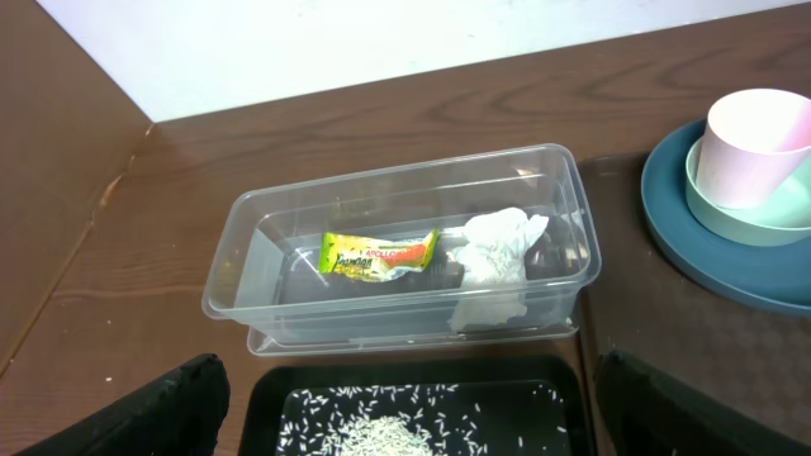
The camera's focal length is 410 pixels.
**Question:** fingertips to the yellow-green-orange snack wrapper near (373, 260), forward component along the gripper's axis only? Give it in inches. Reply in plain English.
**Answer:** The axial distance from the jaws to the yellow-green-orange snack wrapper near (373, 260) is 11.6 in.

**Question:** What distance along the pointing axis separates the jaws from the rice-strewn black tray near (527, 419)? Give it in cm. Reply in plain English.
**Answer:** To be level with the rice-strewn black tray near (527, 419), the gripper must still advance 15.6 cm.

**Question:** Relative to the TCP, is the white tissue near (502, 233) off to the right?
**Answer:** yes

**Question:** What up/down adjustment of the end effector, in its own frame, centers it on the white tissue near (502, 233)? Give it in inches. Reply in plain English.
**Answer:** The up/down move of the end effector in its own frame that lines it up with the white tissue near (502, 233) is 4.1 in down.

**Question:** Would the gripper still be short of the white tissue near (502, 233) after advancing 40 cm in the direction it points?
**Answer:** no

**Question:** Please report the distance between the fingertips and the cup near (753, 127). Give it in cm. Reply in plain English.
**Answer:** The distance from the fingertips to the cup near (753, 127) is 39.6 cm.

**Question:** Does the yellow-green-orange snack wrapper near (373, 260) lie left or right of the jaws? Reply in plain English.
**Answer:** Relative to my fingers, the yellow-green-orange snack wrapper near (373, 260) is on my left.

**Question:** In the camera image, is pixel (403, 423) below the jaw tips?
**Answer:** Yes.

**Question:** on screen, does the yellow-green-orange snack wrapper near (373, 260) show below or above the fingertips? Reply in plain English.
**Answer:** In the 2D image, the yellow-green-orange snack wrapper near (373, 260) is above the fingertips.

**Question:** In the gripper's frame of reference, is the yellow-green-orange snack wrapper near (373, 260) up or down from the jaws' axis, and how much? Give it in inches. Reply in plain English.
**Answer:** The up/down move of the end effector in its own frame that lines it up with the yellow-green-orange snack wrapper near (373, 260) is 5.6 in down.

